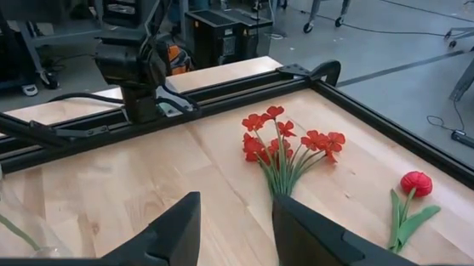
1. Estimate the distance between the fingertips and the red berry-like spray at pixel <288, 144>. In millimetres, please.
338
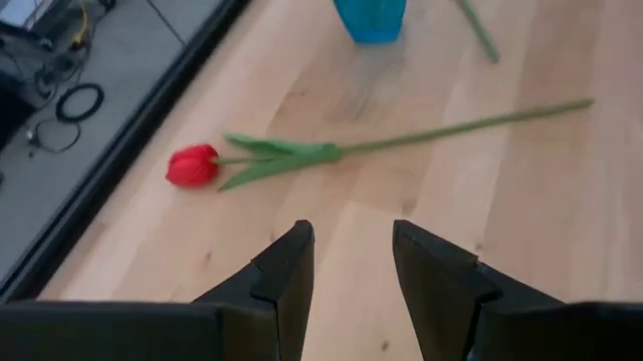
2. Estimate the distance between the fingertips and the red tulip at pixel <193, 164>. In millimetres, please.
190
